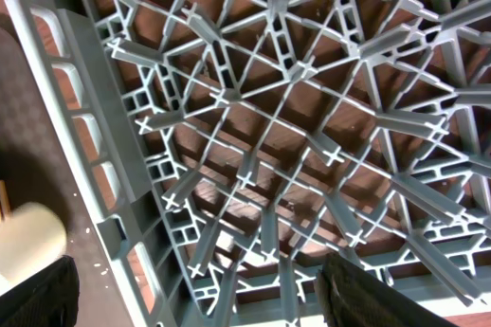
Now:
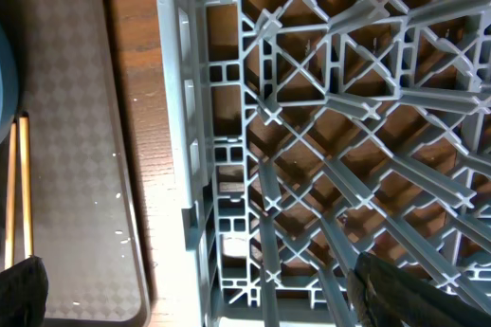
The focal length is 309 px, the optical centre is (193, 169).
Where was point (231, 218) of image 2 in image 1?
[182, 228]
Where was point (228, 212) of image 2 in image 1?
[180, 224]
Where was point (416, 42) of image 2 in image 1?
[285, 28]
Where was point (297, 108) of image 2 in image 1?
[210, 113]
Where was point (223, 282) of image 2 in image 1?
[195, 294]
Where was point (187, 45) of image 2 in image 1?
[81, 88]
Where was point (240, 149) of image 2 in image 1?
[169, 163]
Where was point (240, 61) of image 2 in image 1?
[145, 87]
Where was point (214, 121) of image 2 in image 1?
[145, 144]
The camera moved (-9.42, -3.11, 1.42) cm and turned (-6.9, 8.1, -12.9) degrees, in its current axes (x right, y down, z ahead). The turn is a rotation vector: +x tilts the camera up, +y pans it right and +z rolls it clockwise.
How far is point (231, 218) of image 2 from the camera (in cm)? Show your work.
In image 1: (182, 228)
Lens distortion: small
Corrected for the turn = (182, 228) rotated by (6.9, -8.1, 12.9) degrees = (130, 182)
Disparity in x = 130 - 231 = -101 px
Pixels from centre = 130 - 193 = -63 px
Depth = (focal length * move right - pixels from centre * move ahead) / disparity = (309 * (-9.42) - (-63) * 1.42) / (-101) = (-2910.78 - (-89.46)) / (-101) = -2821.32 / (-101) = 27.9 cm
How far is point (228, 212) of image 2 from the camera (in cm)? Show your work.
In image 1: (180, 224)
Lens distortion: small
Corrected for the turn = (180, 224) rotated by (6.9, -8.1, 12.9) degrees = (129, 178)
Disparity in x = 129 - 228 = -99 px
Pixels from centre = 129 - 193 = -64 px
Depth = (focal length * move right - pixels from centre * move ahead) / disparity = (309 * (-9.42) - (-64) * 1.42) / (-99) = (-2910.78 - (-90.88)) / (-99) = -2819.9 / (-99) = 28.5 cm
